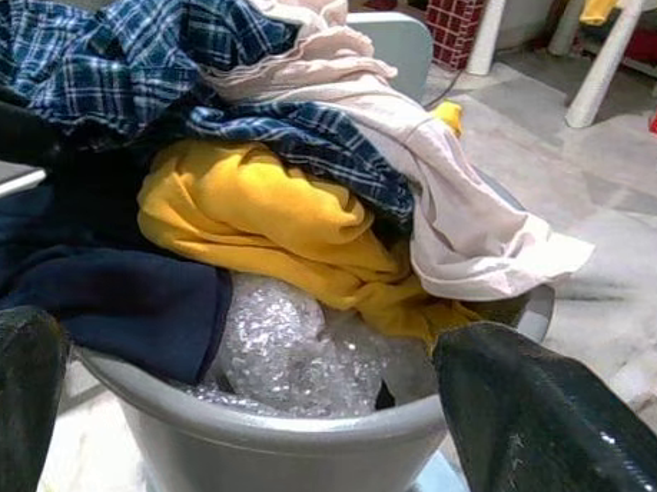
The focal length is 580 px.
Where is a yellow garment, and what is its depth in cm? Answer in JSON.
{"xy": [222, 203], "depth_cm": 31.7}
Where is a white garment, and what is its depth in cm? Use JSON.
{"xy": [480, 248], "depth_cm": 33.7}
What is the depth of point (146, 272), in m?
0.314
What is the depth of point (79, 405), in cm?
105.9
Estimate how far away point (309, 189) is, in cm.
31.7
